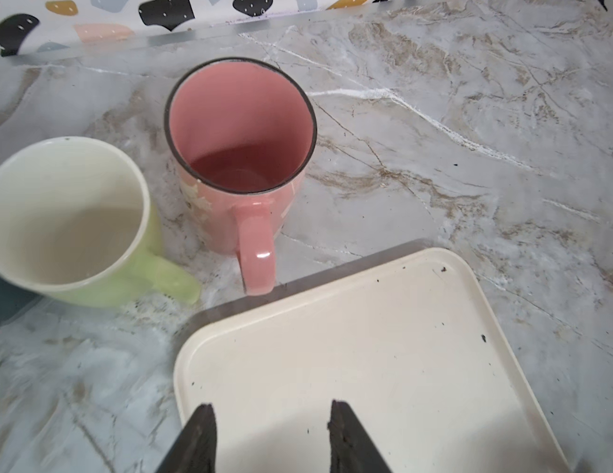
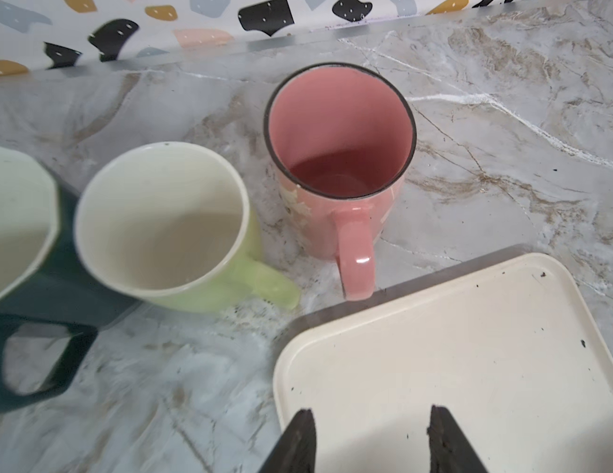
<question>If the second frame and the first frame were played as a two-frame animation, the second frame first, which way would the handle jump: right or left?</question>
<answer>left</answer>
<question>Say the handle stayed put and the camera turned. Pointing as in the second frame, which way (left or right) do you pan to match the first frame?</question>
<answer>right</answer>
